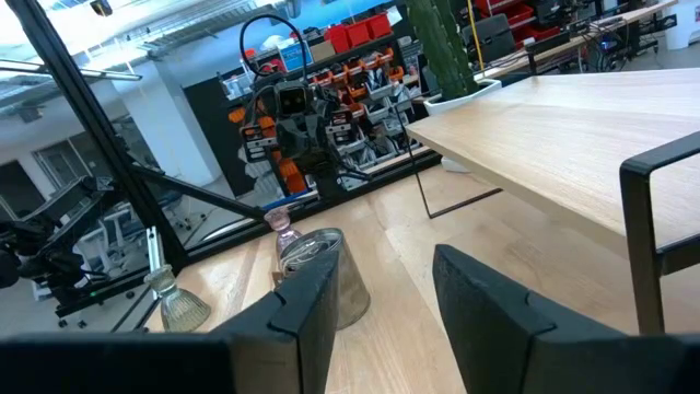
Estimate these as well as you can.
est. distance point <327, 66> to point <663, 224> (metres):
2.4
camera depth of point <327, 66> (metres):
2.3
point <581, 27> camera distance (metres):
2.6
distance from point <278, 327> to point <197, 24> (metres):
5.0
farther from lens, point <548, 176> or point <663, 224>:
point <548, 176>
point <10, 97> observed depth (metres):
4.0
